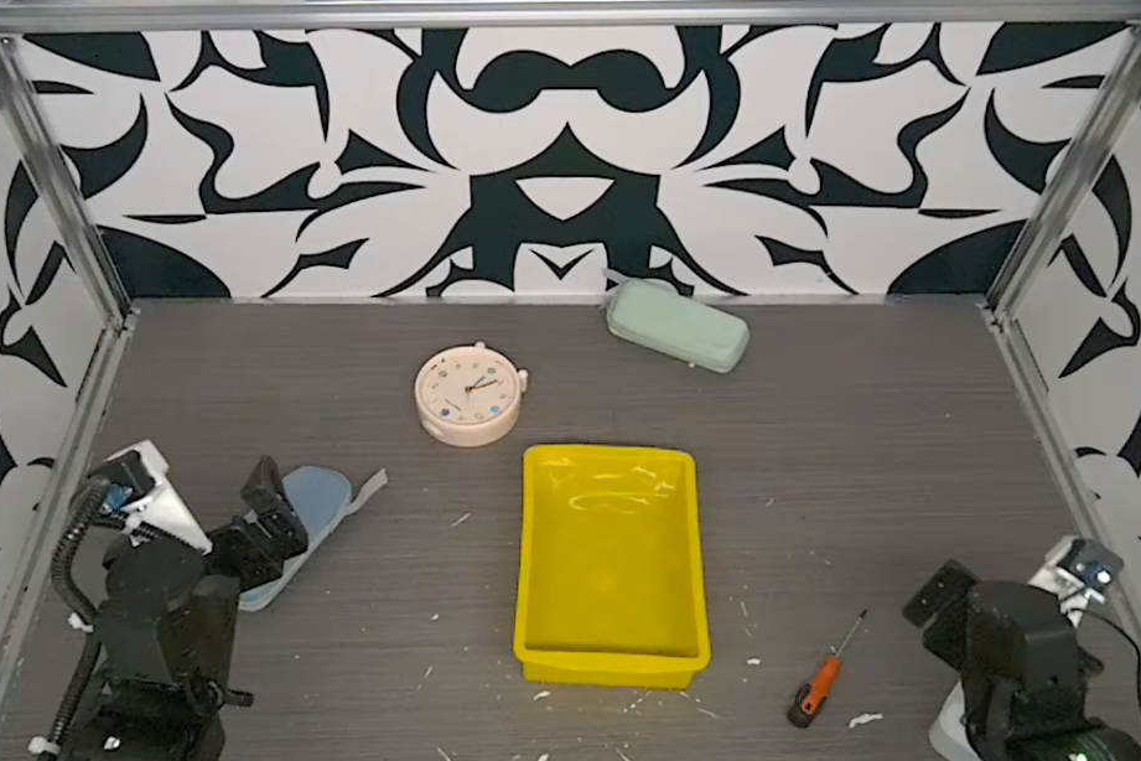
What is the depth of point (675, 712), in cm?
89.5
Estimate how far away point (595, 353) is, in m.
1.175
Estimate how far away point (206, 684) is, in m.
0.611
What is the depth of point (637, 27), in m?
0.993
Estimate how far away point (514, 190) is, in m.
1.155
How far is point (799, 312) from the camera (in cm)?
124.2
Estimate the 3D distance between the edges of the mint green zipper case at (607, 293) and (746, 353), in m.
0.193
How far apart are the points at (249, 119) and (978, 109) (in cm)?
83.4
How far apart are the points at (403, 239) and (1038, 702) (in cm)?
86.7
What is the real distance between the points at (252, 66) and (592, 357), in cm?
51.6
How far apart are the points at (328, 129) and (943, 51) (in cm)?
68.8
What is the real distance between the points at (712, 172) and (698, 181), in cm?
2.0
